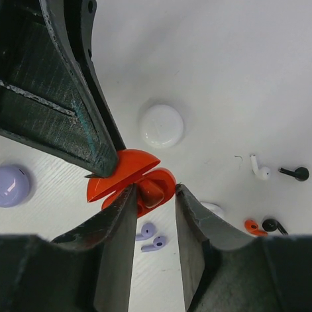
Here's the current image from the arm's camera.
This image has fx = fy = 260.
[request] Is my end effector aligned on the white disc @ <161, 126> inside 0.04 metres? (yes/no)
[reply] No.
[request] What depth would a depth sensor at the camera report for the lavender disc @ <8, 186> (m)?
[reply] 0.294
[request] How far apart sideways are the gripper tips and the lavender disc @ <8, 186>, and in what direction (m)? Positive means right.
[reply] -0.171
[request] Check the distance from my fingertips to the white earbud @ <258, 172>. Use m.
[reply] 0.188
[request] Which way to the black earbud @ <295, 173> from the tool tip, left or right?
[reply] right
